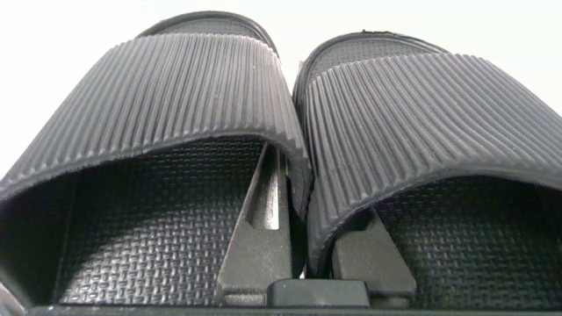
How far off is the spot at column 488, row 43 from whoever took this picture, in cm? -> 34.1
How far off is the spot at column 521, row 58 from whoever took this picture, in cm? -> 32.8
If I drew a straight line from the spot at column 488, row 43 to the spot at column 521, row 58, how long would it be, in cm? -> 3.8
